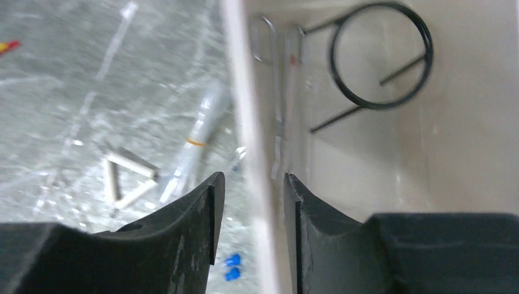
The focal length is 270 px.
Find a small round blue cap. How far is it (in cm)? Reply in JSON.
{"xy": [233, 275], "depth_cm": 32.9}
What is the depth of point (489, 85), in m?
0.212
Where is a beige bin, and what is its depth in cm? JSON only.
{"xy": [422, 156], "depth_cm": 30.3}
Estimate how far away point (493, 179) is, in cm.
21.7
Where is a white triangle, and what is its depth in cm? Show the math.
Pixel: (114, 159)
Endpoints: (117, 209), (134, 159)
Size in the image = sqrt((134 - 117)**2 + (209 - 159)**2) = 53 px
Actual size ~ 6.4 cm
Depth = focal length * actual size / size in the image = 270 * 6.4 / 53 = 32.6 cm
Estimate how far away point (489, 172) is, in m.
0.220
